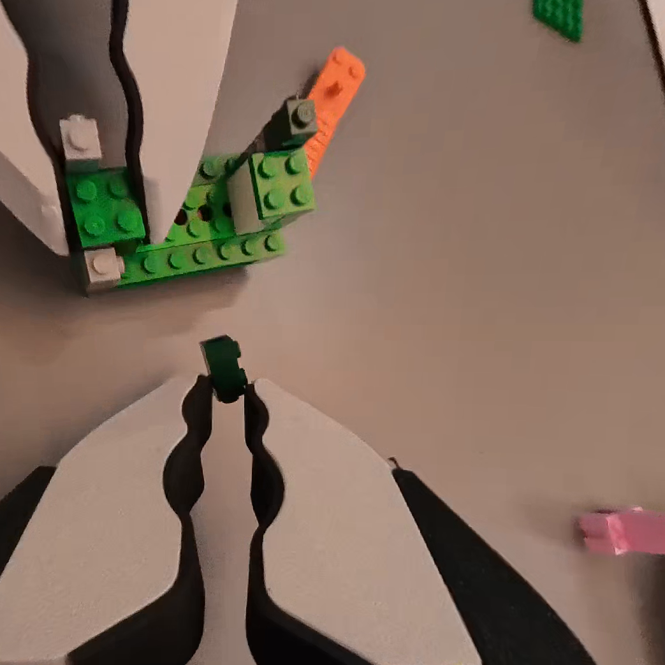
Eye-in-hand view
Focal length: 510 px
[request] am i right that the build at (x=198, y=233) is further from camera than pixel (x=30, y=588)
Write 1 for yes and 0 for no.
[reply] 1
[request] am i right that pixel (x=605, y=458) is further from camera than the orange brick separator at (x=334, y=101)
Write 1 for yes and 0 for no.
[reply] 1
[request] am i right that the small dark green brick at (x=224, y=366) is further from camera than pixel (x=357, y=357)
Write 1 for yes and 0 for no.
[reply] 0
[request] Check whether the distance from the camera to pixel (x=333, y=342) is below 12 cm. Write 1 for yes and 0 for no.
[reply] 0
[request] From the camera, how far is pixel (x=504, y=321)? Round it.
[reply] 26 cm.
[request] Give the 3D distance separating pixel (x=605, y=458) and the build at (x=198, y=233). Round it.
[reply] 22 cm.
